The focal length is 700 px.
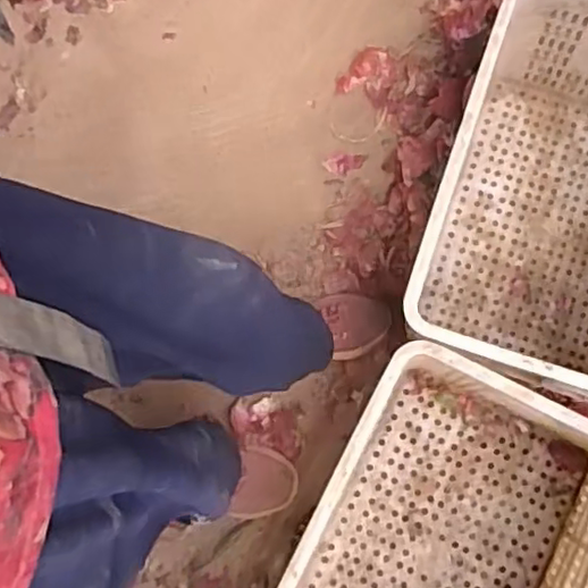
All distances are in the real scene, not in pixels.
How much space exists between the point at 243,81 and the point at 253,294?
0.599 meters

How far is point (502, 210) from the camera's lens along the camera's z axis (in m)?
1.124

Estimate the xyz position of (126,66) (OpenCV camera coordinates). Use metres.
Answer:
(-0.285, -0.405, 1.276)

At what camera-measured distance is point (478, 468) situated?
1.055 meters

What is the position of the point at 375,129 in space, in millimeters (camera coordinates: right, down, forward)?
(144, -282, 1175)

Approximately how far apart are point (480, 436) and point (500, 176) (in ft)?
1.402

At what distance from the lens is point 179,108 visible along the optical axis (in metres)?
1.247

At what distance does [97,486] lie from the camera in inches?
17.34

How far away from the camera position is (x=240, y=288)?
71.7 cm

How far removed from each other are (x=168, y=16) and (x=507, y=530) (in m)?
1.042

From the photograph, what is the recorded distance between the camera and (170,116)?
4.092 ft

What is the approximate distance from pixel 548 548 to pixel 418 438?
250 millimetres

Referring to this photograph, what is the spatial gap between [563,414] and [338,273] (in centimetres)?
45.6

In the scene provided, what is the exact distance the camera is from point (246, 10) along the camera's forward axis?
1265 mm

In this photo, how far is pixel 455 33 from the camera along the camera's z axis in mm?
1134

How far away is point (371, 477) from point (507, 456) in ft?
0.691

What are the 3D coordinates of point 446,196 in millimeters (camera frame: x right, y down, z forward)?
(198, -125, 869)

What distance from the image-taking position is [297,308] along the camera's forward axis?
917 mm
